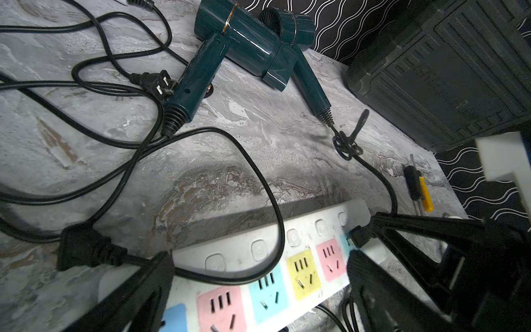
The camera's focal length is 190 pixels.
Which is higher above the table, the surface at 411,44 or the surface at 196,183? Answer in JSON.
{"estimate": "surface at 411,44"}

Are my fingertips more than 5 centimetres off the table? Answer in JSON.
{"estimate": true}

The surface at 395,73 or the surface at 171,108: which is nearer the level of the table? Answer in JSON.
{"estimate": "surface at 171,108"}

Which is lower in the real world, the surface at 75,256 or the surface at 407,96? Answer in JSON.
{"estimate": "surface at 75,256"}

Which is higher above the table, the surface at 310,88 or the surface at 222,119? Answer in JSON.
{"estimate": "surface at 310,88"}

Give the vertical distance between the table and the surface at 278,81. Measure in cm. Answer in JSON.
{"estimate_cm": 2.5}

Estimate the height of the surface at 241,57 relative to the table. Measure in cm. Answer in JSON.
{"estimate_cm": 2.4}

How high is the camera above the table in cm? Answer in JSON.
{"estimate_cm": 19.9}

